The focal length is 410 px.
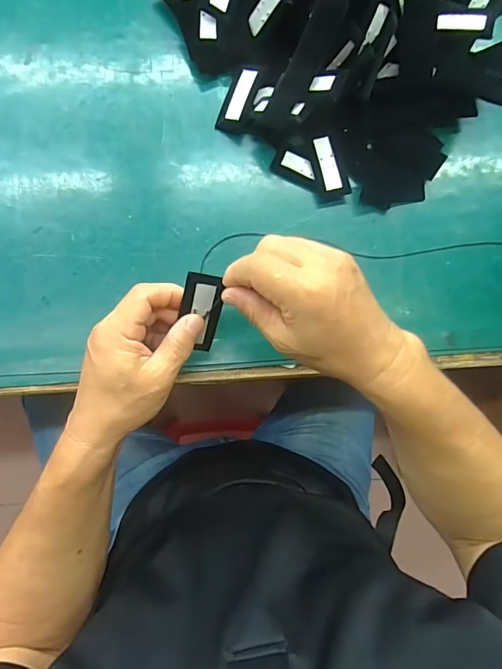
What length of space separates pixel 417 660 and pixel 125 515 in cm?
38.7

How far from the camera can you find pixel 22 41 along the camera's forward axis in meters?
0.43

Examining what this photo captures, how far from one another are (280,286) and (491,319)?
28.2 centimetres

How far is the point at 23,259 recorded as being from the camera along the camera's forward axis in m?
0.40

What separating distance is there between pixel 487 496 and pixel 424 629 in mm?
118

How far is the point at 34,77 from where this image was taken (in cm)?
42.2

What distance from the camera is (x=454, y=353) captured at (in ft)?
1.38

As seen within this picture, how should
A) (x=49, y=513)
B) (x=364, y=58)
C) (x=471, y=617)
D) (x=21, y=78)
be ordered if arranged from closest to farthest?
(x=471, y=617), (x=49, y=513), (x=364, y=58), (x=21, y=78)

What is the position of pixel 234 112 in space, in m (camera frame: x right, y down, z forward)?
(-0.017, -0.226, 0.421)

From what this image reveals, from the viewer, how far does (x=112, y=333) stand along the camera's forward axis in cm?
30.3

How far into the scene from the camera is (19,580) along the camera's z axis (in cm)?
30.7

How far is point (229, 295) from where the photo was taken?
0.30 metres

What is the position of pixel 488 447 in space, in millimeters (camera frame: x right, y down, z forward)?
(180, 85, 312)

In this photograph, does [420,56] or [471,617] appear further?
[420,56]

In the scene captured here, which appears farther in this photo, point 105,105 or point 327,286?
point 105,105

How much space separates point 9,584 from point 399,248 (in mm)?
449

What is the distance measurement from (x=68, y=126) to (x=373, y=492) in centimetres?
61.8

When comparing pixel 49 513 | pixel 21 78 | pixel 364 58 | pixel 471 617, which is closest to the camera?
pixel 471 617

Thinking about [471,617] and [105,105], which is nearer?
[471,617]

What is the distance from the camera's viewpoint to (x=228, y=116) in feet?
1.39

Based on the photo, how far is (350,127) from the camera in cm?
42.5

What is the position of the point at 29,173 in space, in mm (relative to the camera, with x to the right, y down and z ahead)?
(-218, -159, 408)

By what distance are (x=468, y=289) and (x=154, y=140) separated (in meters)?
0.36
